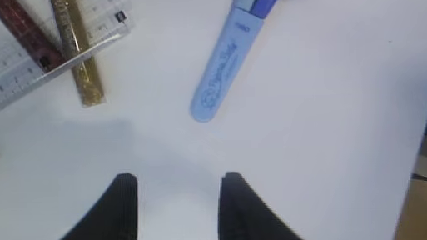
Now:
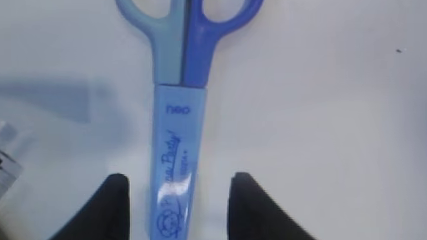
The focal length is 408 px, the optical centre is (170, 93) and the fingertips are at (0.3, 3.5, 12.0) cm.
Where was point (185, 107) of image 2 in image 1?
[247, 27]
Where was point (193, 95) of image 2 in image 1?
[255, 21]
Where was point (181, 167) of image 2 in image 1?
[231, 65]
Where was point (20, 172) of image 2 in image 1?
[133, 29]
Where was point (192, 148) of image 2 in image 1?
[241, 55]
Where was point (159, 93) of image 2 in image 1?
[234, 12]
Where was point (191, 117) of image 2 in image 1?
[248, 35]
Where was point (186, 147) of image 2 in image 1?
[238, 53]
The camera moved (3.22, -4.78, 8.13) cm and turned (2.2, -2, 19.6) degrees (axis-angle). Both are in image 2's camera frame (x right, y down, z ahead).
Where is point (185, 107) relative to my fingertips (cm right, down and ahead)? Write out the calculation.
Same point in image 1: (247, 27)
Lens distortion: small
Without the rotation = (247, 27) rotated by (-2.2, 2, -19.6) degrees = (237, 18)
Shift in y = 18 - 107 = -89 px
Pixels from centre = 18 - 93 = -75 px
Depth = (focal length * move down - pixels from centre * move ahead) / shift = (408 * (-4.78) - (-75) * 8.13) / (-89) = (-1950.24 - (-609.75)) / (-89) = -1340.49 / (-89) = 15.1 cm
Right of the camera = (x - centre x) * depth / focal length = (185 - 170) * 15.1 / 408 = 0.6 cm
Down from the camera = (y - centre y) * depth / focal length = (107 - 93) * 15.1 / 408 = 0.5 cm
Offset = (right, down, depth) - fingertips = (0.6, 0.5, 15.1) - (0.3, 3.5, 12.0) = (0.3, -3.0, 3.1) cm
Between the fingers? no
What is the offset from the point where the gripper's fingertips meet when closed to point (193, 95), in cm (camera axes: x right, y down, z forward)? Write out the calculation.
Same point in image 1: (255, 21)
Lens distortion: small
Without the rotation = (255, 21) rotated by (-2.2, 2, -19.6) degrees = (243, 10)
Shift in y = 10 - 95 = -85 px
Pixels from centre = 10 - 93 = -83 px
Depth = (focal length * move down - pixels from centre * move ahead) / shift = (408 * (-4.78) - (-83) * 8.13) / (-85) = (-1950.24 - (-674.79)) / (-85) = -1275.45 / (-85) = 15.0 cm
Right of the camera = (x - centre x) * depth / focal length = (193 - 170) * 15.0 / 408 = 0.8 cm
Down from the camera = (y - centre y) * depth / focal length = (95 - 93) * 15.0 / 408 = 0.1 cm
Offset = (right, down, depth) - fingertips = (0.8, 0.1, 15.0) - (0.3, 3.5, 12.0) = (0.5, -3.4, 3.0) cm
Between the fingers? no
